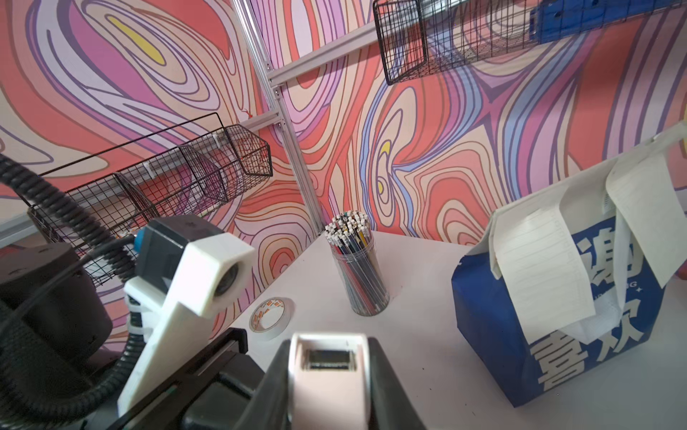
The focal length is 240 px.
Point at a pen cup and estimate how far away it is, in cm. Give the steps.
Position in the image: (359, 266)
Edge pixels: (344, 283), (379, 273)
Span in the image = sqrt((379 - 344)**2 + (283 - 273)**2) = 36 px
Real span ~ 7.0 cm
Distance = focal length * real span / span in the image = 240 * 7.0 / 36 = 46.7 cm
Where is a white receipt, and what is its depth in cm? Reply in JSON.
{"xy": [537, 256], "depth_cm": 22.9}
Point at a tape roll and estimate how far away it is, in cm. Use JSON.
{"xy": [270, 317], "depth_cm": 56.3}
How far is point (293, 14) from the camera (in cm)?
55.8
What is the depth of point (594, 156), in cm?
38.2
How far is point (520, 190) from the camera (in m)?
0.464
